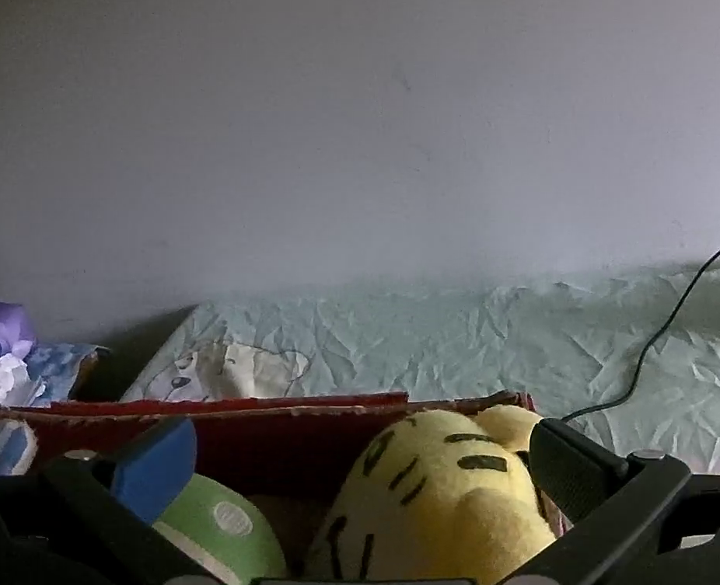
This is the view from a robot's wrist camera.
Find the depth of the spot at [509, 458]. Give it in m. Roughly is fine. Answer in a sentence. The camera is 0.19 m from the spot at [509, 458].
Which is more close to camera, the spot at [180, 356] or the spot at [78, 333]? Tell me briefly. The spot at [180, 356].
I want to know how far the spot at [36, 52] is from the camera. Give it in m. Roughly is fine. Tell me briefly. Roughly 0.57 m.
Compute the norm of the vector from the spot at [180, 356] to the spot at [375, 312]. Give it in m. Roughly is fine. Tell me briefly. Approximately 0.21 m.
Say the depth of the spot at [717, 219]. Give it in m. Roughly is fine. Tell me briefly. 0.55 m or so.
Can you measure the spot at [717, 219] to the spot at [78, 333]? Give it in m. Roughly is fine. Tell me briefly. Looks like 0.82 m.
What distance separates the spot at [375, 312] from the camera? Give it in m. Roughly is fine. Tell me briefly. Roughly 0.60 m from the viewpoint.
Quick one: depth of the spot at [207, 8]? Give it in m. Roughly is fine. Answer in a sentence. It's 0.53 m away.
